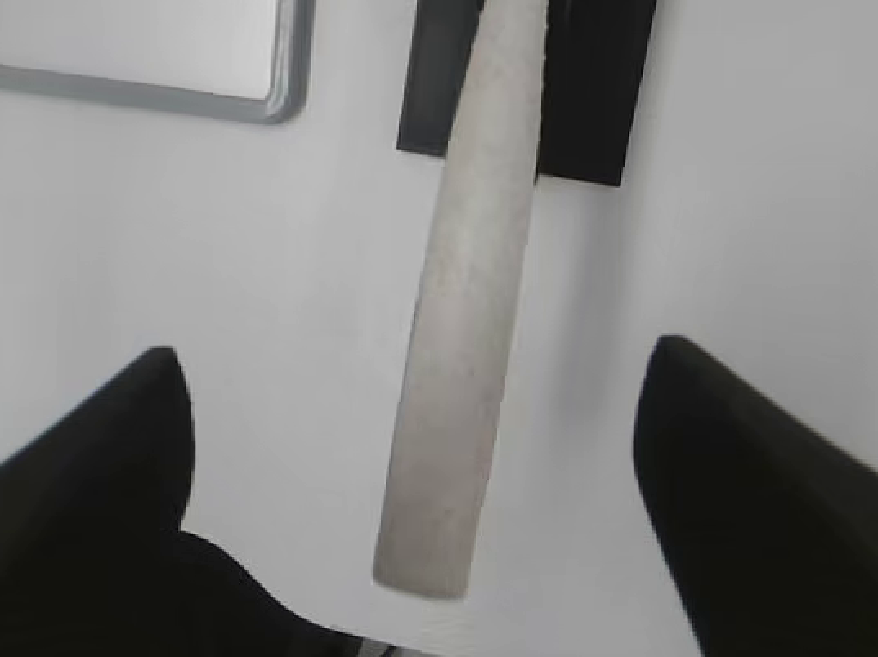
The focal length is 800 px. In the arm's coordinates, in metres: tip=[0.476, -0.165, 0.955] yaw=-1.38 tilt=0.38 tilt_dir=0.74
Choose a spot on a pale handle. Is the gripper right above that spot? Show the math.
Pale handle: pixel (461, 288)
Spot straight below the gripper: (442, 367)
Gap right in the picture ≈ 0.004 m
Gap up in the picture ≈ 0.015 m
Picture right, in the arm's axes = (cos(yaw), sin(yaw)) = (cos(-1.38), sin(-1.38)) = (0.190, -0.982)
Picture up, in the arm's axes = (-sin(yaw), cos(yaw)) = (0.982, 0.190)
Move = gap right × picture right + gap up × picture up = 0.004 × (0.190, -0.982) + 0.015 × (0.982, 0.190) = (0.015, -0.001) m
Goal = tip + move = (0.476, -0.165) + (0.015, -0.001) = (0.491, -0.166) m
Length of the move = √(0.015² + (-0.001)²) = 0.015 m
Lined up (within 0.02 m)? 0.015 < 0.02, so yes
